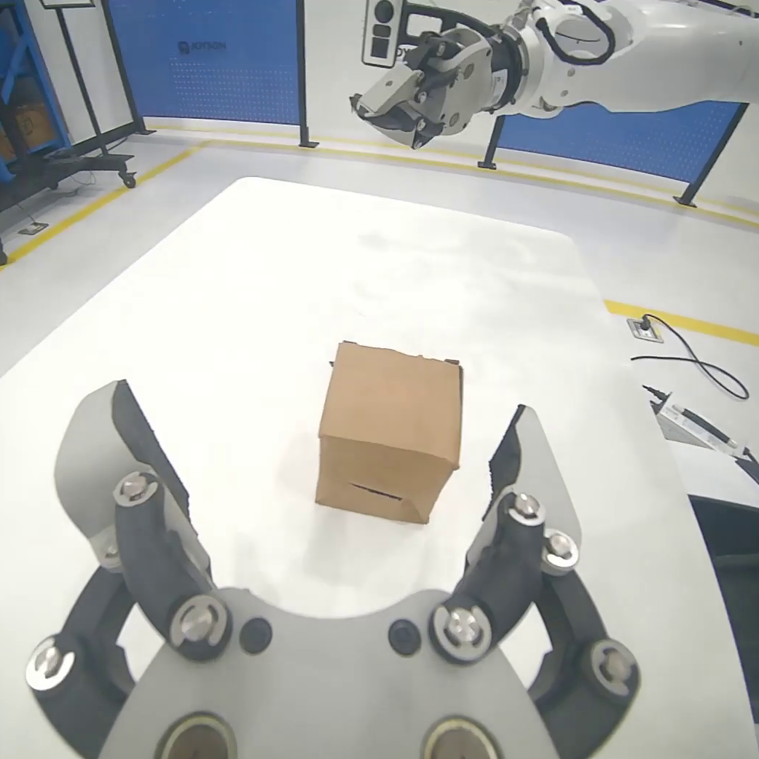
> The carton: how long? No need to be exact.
Approximately 108 millimeters.
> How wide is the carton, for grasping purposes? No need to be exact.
Approximately 74 millimeters.
